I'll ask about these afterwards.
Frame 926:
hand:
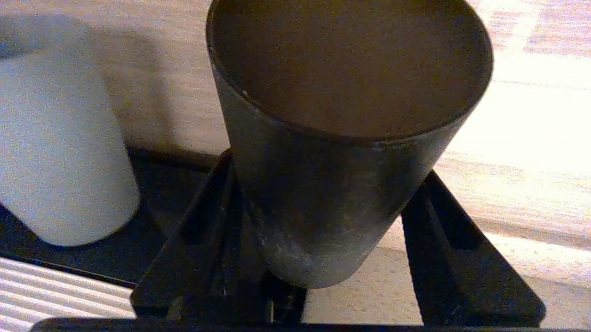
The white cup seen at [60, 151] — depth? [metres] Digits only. 0.136
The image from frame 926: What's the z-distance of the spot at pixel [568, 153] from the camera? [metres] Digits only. 0.205
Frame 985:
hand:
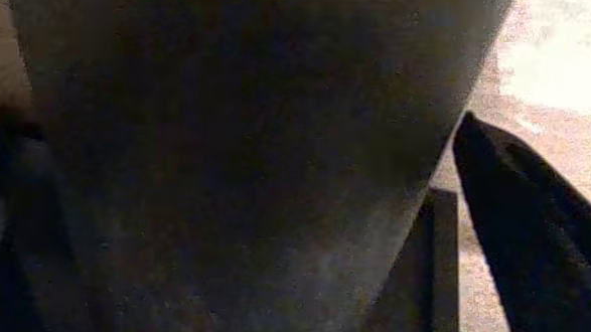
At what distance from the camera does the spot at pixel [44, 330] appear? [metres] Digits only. 0.157
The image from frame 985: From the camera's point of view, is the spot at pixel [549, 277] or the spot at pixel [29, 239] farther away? spot at pixel [29, 239]
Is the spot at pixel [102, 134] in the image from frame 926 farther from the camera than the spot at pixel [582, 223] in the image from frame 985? yes
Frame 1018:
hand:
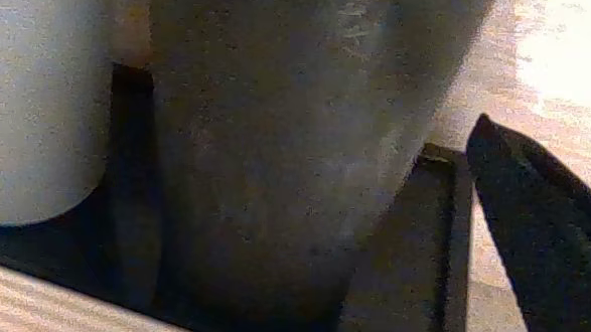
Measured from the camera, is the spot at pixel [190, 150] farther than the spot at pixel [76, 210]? no
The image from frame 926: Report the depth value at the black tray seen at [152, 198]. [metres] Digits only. 0.207
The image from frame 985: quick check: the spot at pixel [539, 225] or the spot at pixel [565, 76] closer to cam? spot at pixel [539, 225]
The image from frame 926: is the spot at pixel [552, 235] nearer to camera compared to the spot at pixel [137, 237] no
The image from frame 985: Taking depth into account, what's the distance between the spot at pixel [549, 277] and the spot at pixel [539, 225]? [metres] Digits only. 0.007
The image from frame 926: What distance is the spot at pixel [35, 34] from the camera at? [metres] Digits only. 0.152
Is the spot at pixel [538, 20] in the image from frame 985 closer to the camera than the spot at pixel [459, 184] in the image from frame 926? yes
